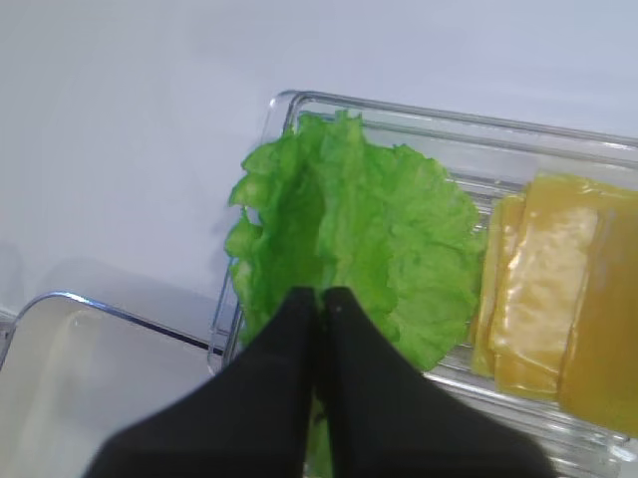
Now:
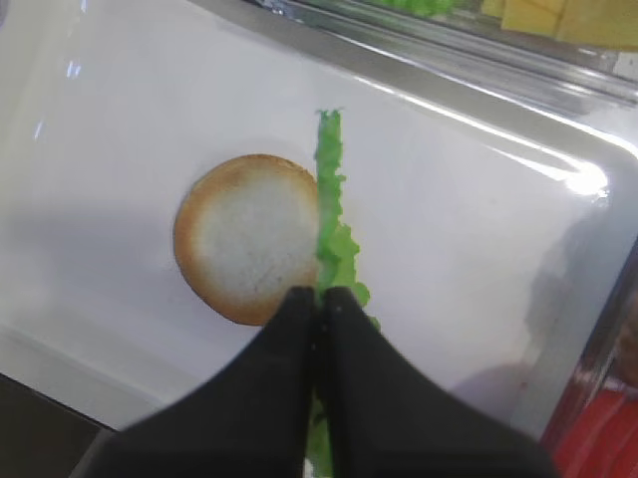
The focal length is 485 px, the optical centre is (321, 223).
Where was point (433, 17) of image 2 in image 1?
hidden
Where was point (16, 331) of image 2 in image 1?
out of view
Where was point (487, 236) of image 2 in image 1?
out of view
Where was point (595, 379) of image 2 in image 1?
out of view
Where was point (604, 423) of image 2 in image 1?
out of view
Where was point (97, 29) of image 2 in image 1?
[91, 367]
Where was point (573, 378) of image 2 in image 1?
out of view
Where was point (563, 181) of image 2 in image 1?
out of view
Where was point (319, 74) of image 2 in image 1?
hidden
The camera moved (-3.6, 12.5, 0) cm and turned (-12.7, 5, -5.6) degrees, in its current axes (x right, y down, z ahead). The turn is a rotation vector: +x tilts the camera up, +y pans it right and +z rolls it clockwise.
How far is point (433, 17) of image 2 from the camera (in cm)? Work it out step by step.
Same point in image 1: hidden, so can't triangulate
Depth ≈ 23.6 cm
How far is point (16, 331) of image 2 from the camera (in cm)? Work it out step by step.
Same point in image 1: out of view, so can't triangulate
Depth ≈ 31.2 cm
